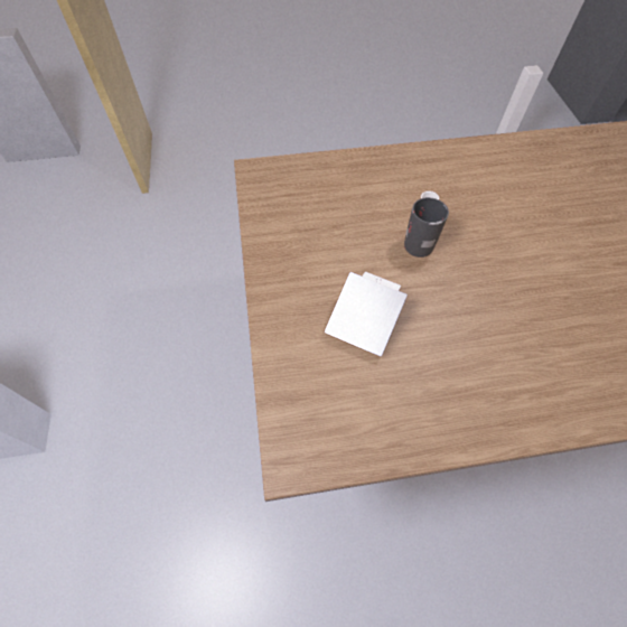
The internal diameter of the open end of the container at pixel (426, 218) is 7.9 cm.
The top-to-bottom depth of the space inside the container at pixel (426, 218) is 12.4 cm.
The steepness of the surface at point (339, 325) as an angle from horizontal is 27 degrees.
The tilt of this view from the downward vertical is 31 degrees.
